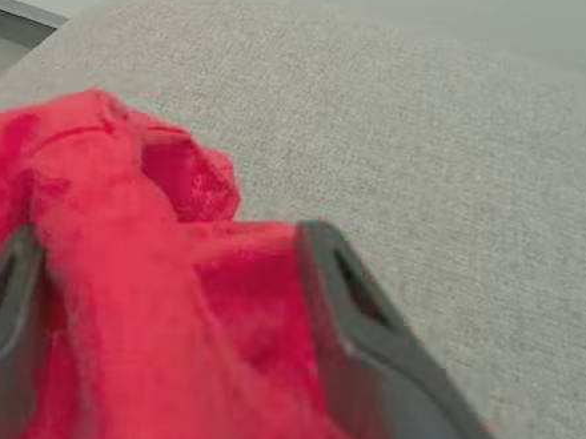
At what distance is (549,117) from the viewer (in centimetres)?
31.3

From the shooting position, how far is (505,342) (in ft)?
0.699

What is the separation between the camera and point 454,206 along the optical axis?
25.2 centimetres

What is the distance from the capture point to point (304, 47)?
0.324 metres

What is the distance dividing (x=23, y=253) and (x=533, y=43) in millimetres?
664

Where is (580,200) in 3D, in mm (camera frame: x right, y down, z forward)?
(108, -9, 270)

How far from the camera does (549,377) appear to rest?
207 millimetres

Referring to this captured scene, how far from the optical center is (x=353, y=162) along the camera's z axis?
10.25 inches

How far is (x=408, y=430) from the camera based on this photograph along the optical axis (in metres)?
0.076

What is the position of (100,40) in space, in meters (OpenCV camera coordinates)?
(-0.092, -0.087, 0.301)

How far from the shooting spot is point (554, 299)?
0.229 metres

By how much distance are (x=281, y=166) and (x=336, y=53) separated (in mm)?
97

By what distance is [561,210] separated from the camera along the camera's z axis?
0.864ft

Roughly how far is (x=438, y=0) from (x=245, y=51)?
416 mm

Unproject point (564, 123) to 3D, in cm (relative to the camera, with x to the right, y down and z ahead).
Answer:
(12.0, -4.4, 31.2)

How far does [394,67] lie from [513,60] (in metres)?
0.076
